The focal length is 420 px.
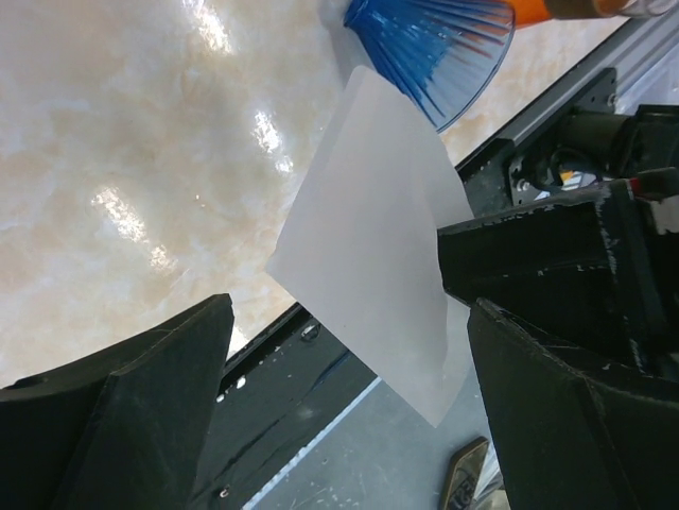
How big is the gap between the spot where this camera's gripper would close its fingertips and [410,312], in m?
0.032

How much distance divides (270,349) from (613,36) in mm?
499

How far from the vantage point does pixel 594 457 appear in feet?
0.235

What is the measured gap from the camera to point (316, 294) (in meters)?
0.162

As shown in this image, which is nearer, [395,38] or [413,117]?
[413,117]

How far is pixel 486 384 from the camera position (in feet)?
0.422

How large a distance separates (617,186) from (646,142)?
0.307 m

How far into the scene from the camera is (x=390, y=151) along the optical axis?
0.166 meters

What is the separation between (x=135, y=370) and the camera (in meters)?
0.084

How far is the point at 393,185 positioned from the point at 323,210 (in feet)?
0.098

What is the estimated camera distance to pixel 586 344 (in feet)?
0.454

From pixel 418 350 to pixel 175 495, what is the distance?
0.326ft

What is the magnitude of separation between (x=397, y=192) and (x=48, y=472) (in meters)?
0.136

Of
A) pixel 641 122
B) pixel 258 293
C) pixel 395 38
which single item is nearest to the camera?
pixel 395 38

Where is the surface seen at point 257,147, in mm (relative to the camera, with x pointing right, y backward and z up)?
(-53, -252, 66)

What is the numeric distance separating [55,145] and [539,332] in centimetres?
21.6

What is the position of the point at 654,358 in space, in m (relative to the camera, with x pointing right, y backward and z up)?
(0.091, -0.120, -0.030)

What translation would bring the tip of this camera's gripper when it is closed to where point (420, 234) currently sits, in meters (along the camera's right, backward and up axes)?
(0.030, -0.019, 0.028)

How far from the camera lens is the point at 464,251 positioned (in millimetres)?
162

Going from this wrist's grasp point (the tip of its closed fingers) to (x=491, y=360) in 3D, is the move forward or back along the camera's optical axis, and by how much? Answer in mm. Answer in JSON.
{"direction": "back", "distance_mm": 25}

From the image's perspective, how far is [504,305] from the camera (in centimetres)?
15.5

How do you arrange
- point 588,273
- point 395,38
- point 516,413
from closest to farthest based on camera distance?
point 516,413
point 588,273
point 395,38

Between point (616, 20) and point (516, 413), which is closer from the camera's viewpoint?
point (516, 413)

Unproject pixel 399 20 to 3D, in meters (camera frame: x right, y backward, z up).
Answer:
(0.032, -0.240, 0.137)

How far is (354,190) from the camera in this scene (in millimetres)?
163

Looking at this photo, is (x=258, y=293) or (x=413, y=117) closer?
(x=413, y=117)

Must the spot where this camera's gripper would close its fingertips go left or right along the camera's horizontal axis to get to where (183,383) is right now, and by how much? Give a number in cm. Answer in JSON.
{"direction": "left", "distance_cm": 4.3}
